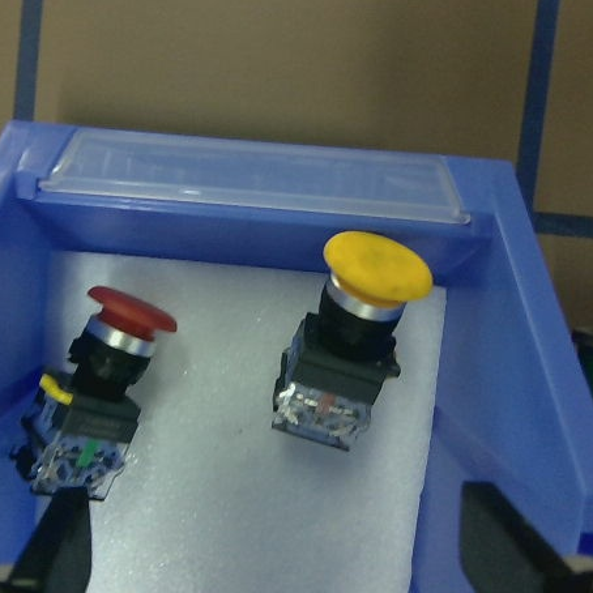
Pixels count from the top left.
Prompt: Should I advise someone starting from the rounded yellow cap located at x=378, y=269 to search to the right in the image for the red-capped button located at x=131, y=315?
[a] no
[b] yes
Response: [a]

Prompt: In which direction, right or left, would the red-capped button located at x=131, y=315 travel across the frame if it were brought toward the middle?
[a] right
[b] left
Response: [a]

